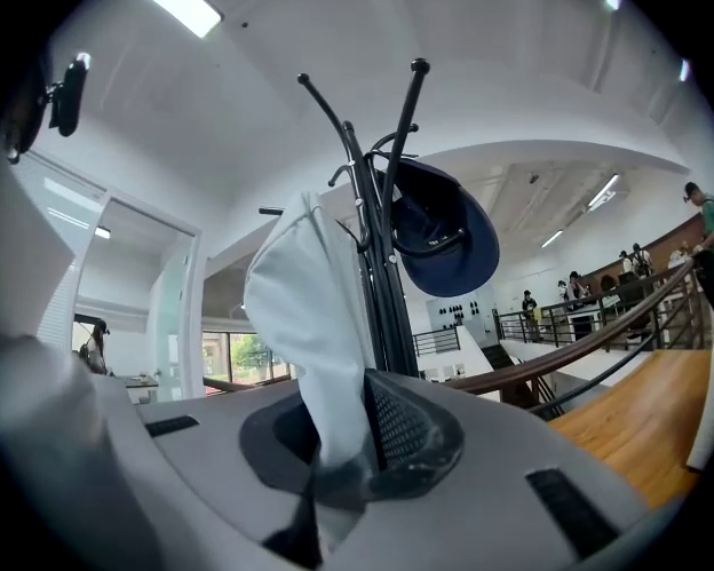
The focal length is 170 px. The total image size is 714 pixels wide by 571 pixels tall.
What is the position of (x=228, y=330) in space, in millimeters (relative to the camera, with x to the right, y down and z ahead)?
(-3525, 1226, 4034)

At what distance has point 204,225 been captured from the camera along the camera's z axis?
1.363 m

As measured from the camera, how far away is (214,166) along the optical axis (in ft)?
4.870

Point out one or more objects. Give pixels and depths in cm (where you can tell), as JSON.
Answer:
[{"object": "cloth", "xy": [315, 324]}, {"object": "rack", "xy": [373, 255], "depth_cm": 21.4}]

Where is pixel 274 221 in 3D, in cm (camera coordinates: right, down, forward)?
(-60.9, -47.1, 115.8)

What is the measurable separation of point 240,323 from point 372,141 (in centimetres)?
502.7

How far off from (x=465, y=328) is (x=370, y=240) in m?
5.574

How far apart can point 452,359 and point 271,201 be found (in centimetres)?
568.0

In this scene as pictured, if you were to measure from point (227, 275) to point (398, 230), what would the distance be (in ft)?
14.924

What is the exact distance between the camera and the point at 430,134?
0.859m

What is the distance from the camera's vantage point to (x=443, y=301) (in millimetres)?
6121

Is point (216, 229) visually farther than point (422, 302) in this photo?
No

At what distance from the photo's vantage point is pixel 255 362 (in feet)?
15.986

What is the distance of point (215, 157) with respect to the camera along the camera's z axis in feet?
4.896

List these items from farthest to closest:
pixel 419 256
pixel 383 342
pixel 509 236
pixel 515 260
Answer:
pixel 515 260
pixel 509 236
pixel 419 256
pixel 383 342

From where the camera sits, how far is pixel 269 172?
4.688ft

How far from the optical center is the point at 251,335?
4970 mm

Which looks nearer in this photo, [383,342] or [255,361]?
[383,342]
